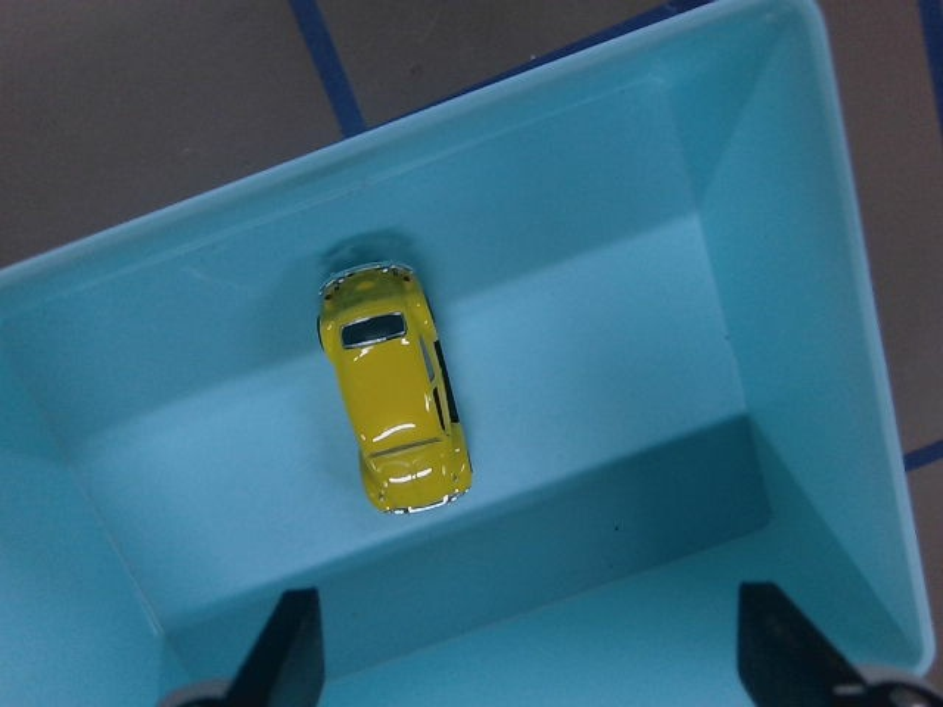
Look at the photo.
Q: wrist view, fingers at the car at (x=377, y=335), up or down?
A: up
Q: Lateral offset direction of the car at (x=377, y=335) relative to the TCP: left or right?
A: left
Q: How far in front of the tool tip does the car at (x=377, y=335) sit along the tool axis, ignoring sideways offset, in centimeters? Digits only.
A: 11.2
